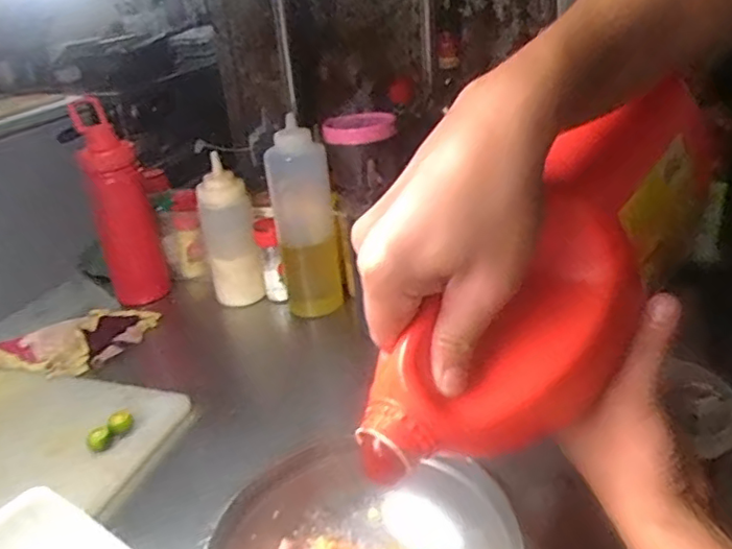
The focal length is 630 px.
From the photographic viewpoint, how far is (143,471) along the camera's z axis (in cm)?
55.1

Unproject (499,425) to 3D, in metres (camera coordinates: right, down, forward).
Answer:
(0.069, 0.078, 0.325)

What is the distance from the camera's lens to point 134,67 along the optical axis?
2.190ft

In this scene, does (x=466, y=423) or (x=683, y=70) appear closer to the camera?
(x=466, y=423)

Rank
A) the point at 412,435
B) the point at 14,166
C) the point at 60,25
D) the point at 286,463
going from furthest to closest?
the point at 14,166
the point at 60,25
the point at 286,463
the point at 412,435

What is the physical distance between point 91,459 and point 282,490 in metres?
0.22

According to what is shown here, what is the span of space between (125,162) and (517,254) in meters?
0.73

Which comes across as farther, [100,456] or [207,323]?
[207,323]

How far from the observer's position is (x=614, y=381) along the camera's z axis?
1.187ft

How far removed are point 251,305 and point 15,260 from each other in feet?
1.23

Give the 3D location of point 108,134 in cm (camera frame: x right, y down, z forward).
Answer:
(-32.3, -17.6, 78.4)

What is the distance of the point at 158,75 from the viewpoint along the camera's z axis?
703mm

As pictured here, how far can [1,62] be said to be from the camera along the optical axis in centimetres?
60.3

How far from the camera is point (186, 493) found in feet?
1.72

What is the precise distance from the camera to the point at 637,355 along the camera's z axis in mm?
359

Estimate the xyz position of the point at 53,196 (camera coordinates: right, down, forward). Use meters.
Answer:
(-0.423, -0.105, 0.848)

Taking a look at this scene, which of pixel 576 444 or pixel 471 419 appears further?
pixel 576 444

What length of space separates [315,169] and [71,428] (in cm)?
37.7

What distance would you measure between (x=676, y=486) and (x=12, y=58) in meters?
0.65

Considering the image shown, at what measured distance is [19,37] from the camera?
565mm

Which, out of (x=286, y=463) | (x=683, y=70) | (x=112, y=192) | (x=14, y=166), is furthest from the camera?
(x=112, y=192)

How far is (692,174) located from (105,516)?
0.50 metres

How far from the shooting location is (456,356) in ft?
1.04
